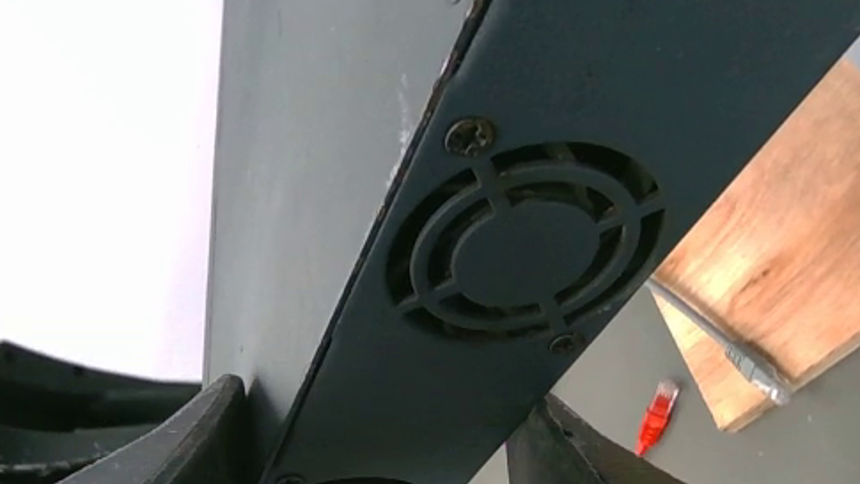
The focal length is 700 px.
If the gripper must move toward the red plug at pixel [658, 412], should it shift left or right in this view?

right

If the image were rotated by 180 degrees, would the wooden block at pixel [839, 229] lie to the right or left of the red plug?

left

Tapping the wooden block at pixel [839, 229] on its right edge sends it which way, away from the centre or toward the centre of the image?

toward the centre

